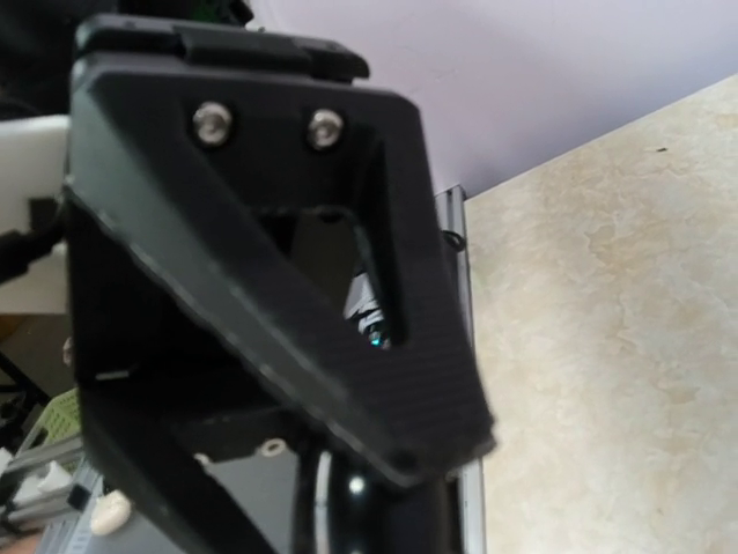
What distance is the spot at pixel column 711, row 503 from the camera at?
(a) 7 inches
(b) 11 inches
(b) 11 inches
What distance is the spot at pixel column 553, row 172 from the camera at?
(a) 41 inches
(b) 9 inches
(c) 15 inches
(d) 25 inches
(d) 25 inches
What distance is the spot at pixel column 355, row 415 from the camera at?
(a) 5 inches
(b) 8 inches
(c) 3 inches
(c) 3 inches
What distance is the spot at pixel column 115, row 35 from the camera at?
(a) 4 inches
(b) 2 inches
(a) 4 inches
